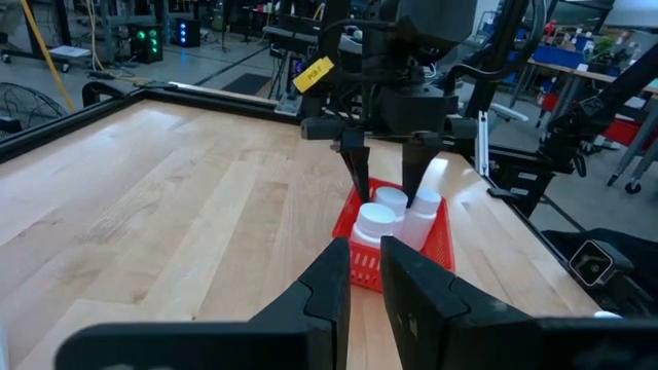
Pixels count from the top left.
- how much left or right till im lined up with the basket at pixel x=437, y=248
[centimetres] Leave out the unit. Use signs: + is right.
= +10
- camera image wise should i go up or down to be aiming at the basket at pixel x=437, y=248
= down
- How much does the wrist need to advance for the fingertips to be even with the basket at pixel x=437, y=248? [centimetres] Leave out the unit.
= 21
